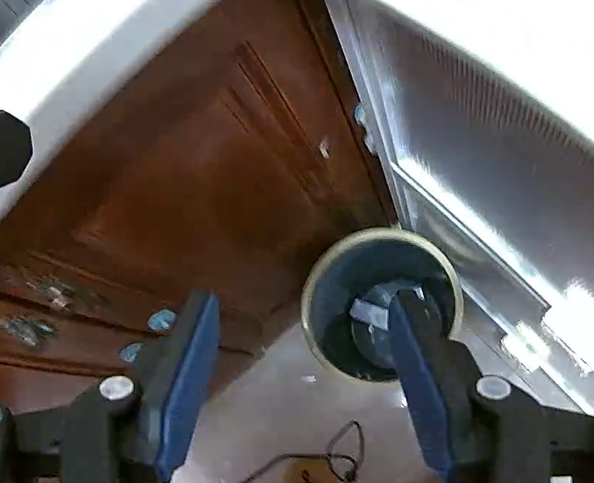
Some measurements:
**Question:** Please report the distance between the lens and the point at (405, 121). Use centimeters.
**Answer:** Depth: 40.3 centimeters.

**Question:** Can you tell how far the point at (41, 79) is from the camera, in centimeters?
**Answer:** 23.3 centimeters, roughly.

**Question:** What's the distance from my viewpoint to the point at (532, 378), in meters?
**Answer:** That's 0.727 meters.

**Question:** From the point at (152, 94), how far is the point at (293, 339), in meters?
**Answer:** Around 0.675 meters, point to point.

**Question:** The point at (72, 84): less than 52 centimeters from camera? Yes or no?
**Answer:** Yes.

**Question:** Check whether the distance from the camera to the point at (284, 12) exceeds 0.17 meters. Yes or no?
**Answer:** Yes.

